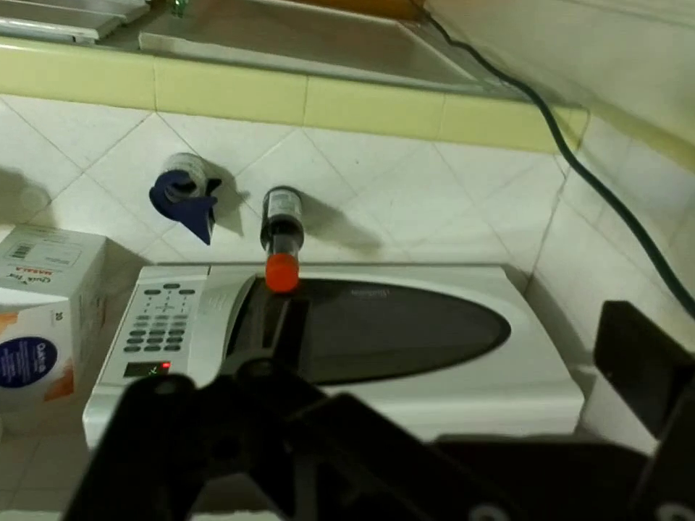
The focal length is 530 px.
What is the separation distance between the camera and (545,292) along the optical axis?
72.1 cm

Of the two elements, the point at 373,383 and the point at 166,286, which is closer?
the point at 373,383

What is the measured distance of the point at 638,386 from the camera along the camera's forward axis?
5.35 inches

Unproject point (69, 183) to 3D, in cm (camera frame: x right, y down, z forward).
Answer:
(-31.1, -8.6, 59.6)

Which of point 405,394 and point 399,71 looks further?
point 399,71

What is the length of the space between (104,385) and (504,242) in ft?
1.67

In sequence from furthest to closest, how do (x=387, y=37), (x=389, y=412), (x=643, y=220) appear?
(x=387, y=37), (x=643, y=220), (x=389, y=412)

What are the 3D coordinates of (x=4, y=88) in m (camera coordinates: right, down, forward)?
(-0.345, -0.173, 0.538)

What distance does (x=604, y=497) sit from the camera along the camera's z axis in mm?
82

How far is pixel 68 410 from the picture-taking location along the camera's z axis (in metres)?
0.60

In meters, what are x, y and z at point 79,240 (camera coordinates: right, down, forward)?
(-0.308, -0.023, 0.614)

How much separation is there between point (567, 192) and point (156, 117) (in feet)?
1.64

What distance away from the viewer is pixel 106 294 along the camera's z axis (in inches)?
26.58

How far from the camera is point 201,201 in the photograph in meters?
0.57

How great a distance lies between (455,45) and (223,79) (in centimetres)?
60.2

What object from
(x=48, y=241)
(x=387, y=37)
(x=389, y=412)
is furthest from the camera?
(x=387, y=37)

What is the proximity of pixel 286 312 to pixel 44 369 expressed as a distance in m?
0.51

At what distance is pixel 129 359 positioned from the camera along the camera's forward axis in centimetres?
49.8

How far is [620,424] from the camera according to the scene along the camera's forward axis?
0.54 m

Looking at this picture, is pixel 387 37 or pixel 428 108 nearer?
pixel 428 108

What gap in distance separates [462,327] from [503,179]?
0.664ft

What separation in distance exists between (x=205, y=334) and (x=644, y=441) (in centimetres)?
43.9

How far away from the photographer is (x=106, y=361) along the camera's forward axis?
0.49 m
